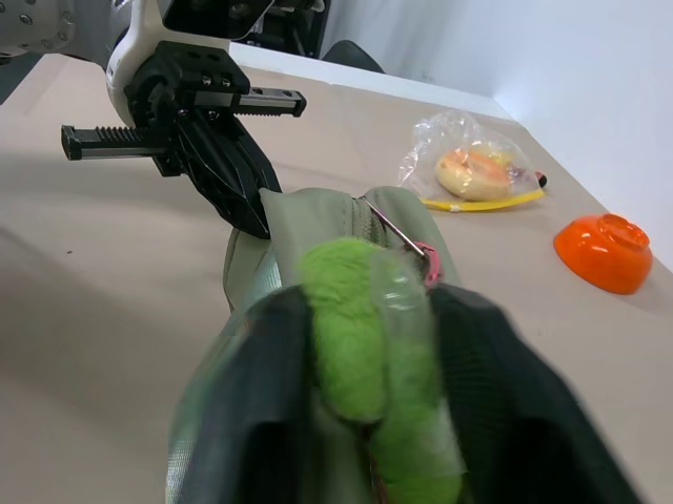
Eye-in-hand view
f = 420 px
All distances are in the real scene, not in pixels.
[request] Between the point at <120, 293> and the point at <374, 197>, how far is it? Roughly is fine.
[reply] Roughly 20 centimetres
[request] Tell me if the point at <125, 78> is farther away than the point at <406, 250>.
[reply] Yes
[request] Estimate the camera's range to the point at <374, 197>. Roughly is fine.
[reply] Roughly 16 centimetres
